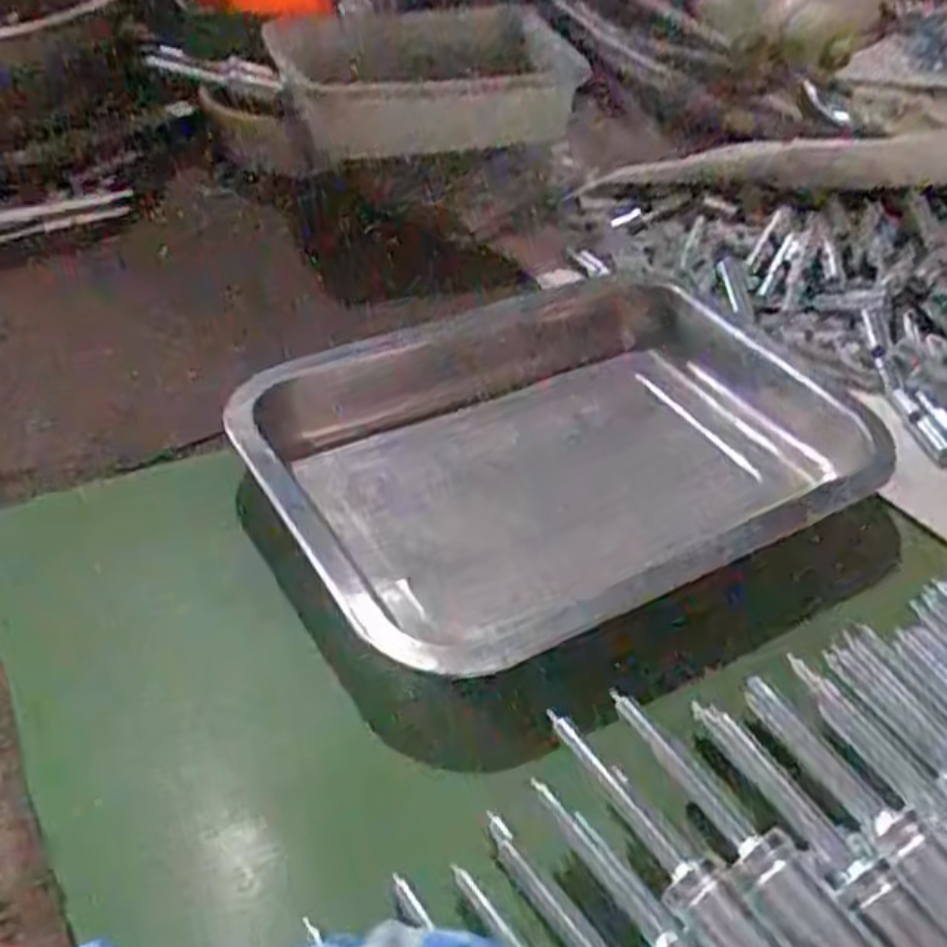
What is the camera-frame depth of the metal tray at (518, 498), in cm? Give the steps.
Opposite edges: (348, 625), (848, 392)
True span across the line of sight ≈ 25.2 cm
Apparent span = √((848 - 348)² + (625 - 392)²) = 552 px
Focal length ≈ 990 px
Distance = focal length · true span / apparent span = 990 · 25.2 / 552 = 45.2 cm
